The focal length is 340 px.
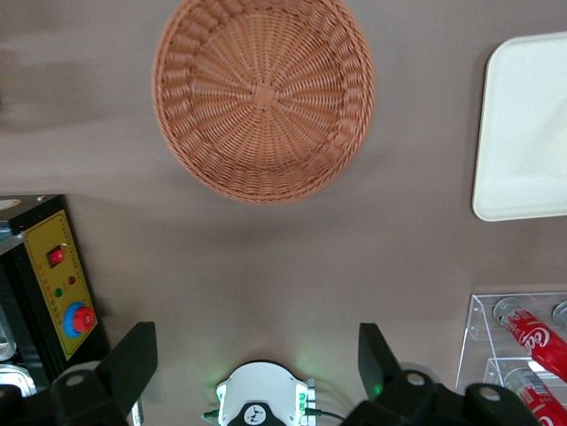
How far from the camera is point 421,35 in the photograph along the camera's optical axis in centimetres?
46.7

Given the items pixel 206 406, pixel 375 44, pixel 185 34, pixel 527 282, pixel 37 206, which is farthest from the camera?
pixel 206 406

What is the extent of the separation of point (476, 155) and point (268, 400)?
1.761 ft

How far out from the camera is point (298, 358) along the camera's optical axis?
68.6 centimetres

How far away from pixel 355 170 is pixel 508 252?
1.006 ft

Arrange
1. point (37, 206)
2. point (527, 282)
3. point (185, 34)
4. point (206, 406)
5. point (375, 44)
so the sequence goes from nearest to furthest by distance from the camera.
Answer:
point (185, 34)
point (375, 44)
point (37, 206)
point (527, 282)
point (206, 406)

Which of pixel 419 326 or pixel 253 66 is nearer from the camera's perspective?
pixel 253 66

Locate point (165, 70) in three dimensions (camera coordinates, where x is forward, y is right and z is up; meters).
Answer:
(0.447, -0.158, 0.192)

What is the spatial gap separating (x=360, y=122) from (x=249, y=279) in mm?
331

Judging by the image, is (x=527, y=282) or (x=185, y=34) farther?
(x=527, y=282)

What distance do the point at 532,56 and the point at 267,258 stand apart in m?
0.493

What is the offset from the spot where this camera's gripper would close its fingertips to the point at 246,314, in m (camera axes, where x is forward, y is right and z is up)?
(0.485, -0.062, -0.130)

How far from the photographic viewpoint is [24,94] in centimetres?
50.9

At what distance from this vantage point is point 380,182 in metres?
0.546

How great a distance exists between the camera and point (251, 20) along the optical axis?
0.456 meters

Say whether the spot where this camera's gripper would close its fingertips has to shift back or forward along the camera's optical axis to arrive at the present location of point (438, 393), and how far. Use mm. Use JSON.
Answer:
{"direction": "back", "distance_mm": 62}

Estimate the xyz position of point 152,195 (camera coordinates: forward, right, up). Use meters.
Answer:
(0.564, -0.219, 0.036)

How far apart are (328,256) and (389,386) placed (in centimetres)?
49.8

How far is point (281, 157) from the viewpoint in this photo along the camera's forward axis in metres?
0.524

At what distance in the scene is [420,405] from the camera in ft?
0.303

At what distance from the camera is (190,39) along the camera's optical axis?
0.449 meters

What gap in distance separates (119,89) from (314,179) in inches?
12.51

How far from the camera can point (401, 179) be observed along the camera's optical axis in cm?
54.3

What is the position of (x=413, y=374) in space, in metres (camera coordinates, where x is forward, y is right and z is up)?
(0.105, 0.039, -0.048)

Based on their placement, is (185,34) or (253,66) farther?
(253,66)

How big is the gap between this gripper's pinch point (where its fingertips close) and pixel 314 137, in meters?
0.390

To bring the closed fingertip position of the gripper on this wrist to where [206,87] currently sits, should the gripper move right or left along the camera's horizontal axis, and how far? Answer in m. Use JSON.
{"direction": "left", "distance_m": 0.101}
